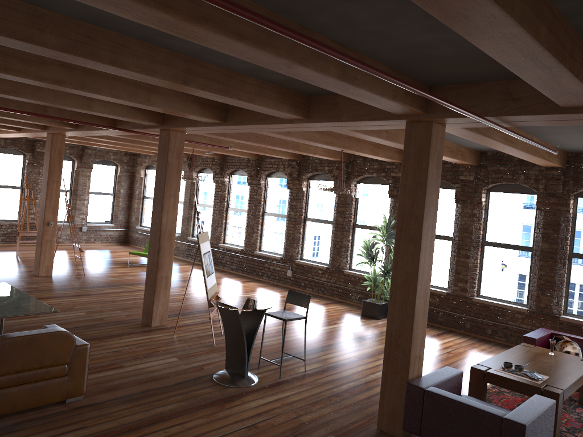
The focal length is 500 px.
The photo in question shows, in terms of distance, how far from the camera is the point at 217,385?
5760mm

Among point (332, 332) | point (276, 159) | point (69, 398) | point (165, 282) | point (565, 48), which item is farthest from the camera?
point (276, 159)

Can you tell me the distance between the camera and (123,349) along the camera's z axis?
22.0ft

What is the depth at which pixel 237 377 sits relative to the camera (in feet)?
19.2

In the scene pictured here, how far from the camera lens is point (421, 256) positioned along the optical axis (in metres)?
4.87

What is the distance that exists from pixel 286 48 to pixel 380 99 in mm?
1252

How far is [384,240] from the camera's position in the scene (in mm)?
9774

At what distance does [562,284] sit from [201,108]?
6.50 m

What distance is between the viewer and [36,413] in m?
4.68

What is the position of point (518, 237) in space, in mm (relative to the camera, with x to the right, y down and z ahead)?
(4060, 757, 9004)

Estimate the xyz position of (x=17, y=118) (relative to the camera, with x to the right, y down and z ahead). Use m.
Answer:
(-4.83, -1.35, 8.91)

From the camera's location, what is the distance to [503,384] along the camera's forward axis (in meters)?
5.32

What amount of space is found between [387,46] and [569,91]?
1.27m

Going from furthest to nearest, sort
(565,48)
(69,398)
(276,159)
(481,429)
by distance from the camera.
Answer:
(276,159), (69,398), (481,429), (565,48)

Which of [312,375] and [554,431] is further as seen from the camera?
[312,375]

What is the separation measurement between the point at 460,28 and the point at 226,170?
39.5 ft

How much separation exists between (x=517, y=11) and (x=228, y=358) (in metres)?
5.04

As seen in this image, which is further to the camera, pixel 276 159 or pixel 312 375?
pixel 276 159

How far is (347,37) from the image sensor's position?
3557mm

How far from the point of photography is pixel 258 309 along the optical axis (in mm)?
5713

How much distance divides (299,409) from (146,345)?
264 centimetres

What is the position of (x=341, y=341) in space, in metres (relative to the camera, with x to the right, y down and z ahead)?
(0.79, 2.34, 8.04)

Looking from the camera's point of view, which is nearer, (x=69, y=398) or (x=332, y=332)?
(x=69, y=398)
